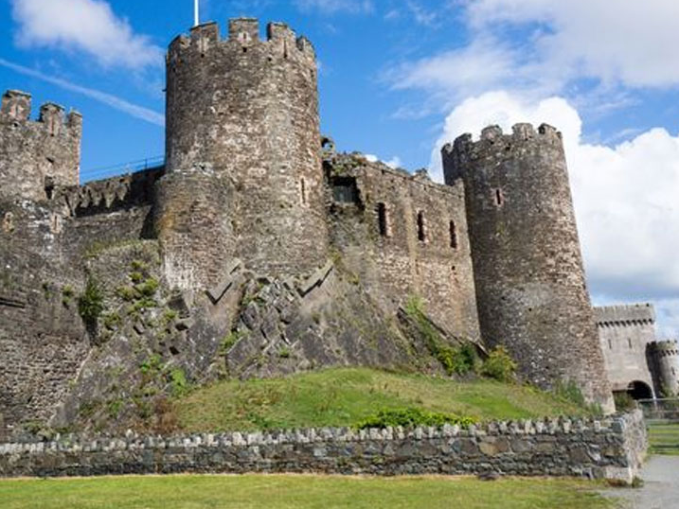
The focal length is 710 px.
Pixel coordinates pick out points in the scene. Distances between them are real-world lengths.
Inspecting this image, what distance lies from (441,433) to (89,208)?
2202 centimetres

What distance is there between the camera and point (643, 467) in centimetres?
1666

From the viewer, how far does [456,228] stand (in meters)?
38.1

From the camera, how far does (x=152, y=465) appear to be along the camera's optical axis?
16.5 metres

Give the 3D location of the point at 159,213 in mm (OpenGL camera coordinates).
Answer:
(-6805, 1559, -26711)

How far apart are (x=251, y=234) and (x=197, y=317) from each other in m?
4.74

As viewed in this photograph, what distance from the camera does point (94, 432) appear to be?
20845mm

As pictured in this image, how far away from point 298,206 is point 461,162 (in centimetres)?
1402

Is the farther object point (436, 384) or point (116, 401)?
point (436, 384)

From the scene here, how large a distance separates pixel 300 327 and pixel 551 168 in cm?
1895

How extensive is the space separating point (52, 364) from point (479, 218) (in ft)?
78.4

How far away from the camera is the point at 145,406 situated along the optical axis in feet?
70.4

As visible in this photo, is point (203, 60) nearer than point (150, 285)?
No

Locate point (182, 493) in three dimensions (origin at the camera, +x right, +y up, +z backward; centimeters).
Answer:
(-292, -444, -1314)

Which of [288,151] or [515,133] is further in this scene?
[515,133]

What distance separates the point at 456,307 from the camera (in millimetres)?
36238

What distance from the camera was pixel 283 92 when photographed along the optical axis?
30.0 meters

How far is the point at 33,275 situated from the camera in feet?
72.5

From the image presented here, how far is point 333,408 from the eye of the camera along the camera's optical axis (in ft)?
67.3

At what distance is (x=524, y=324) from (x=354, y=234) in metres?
10.3

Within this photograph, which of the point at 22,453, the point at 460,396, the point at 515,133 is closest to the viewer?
the point at 22,453

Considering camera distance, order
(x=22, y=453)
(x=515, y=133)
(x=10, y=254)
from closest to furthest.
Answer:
1. (x=22, y=453)
2. (x=10, y=254)
3. (x=515, y=133)

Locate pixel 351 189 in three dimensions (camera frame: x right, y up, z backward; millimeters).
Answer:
(578, 3070, -33723)
